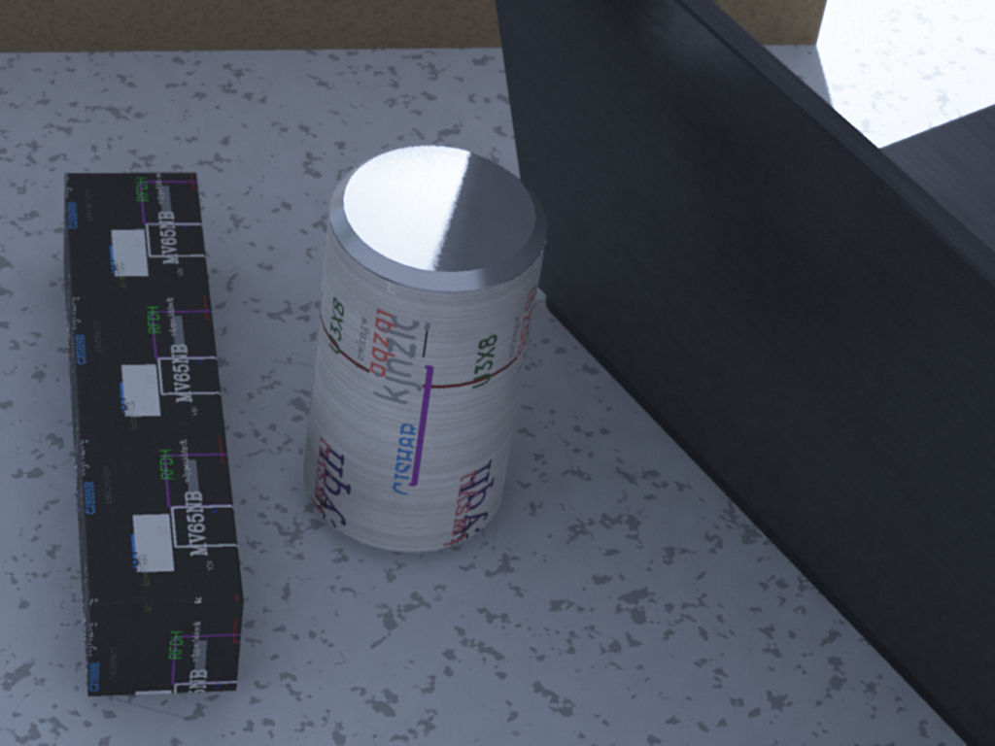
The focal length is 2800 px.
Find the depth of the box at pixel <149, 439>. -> The camera sees the box at pixel <149, 439> at a depth of 86.7 centimetres.
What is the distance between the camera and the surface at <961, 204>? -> As far as I can tell, the surface at <961, 204> is 104.8 centimetres from the camera.
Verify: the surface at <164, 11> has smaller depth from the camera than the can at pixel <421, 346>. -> no
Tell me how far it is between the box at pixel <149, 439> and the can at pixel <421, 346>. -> The real-world distance between the box at pixel <149, 439> and the can at pixel <421, 346> is approximately 9.5 centimetres.
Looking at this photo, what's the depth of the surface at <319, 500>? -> In this image, the depth of the surface at <319, 500> is roughly 90.3 centimetres.
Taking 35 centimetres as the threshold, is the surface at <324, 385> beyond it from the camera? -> yes
